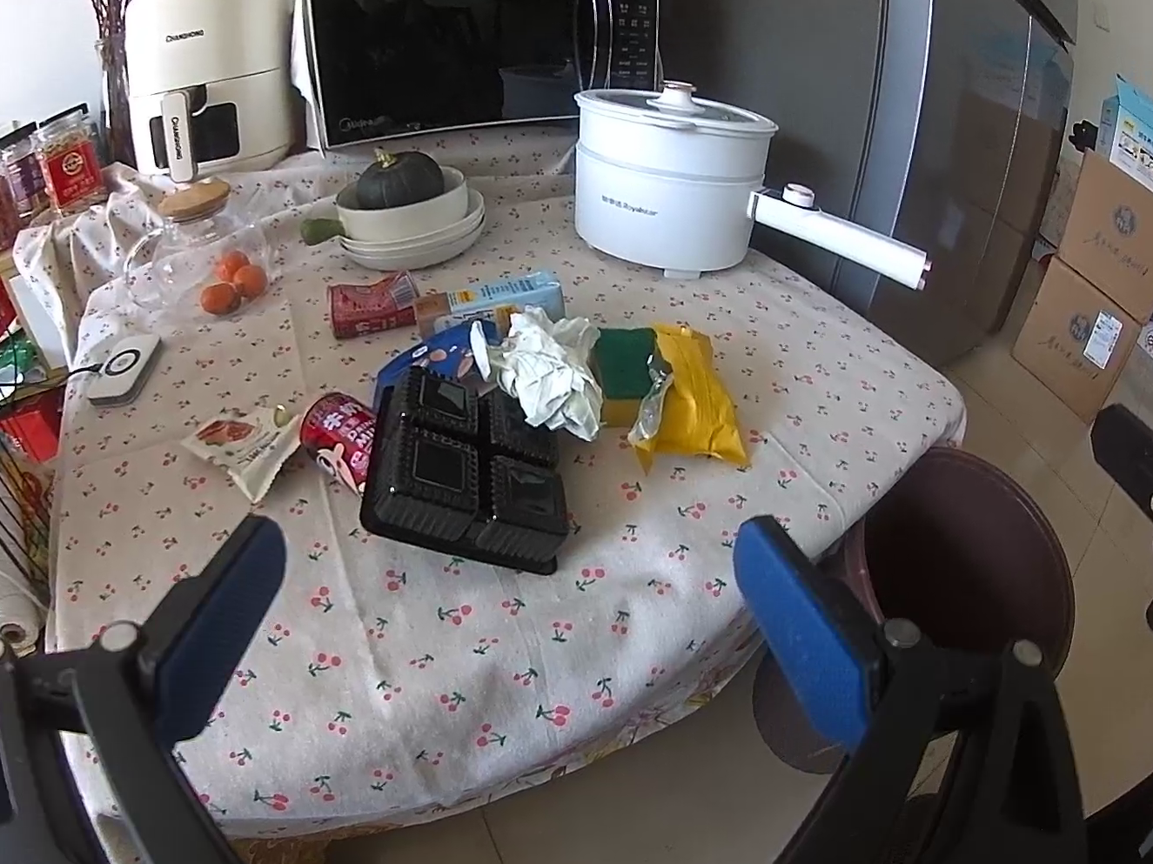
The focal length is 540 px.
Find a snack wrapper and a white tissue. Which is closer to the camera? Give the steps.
Snack wrapper: at (252, 446), depth ≈ 35.5 cm
White tissue: at (538, 364), depth ≈ 31.8 cm
Compare the depths: 31.8 < 35.5
Answer: white tissue
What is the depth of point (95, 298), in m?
0.535
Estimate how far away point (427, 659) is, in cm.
24.5
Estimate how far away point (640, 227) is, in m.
0.534
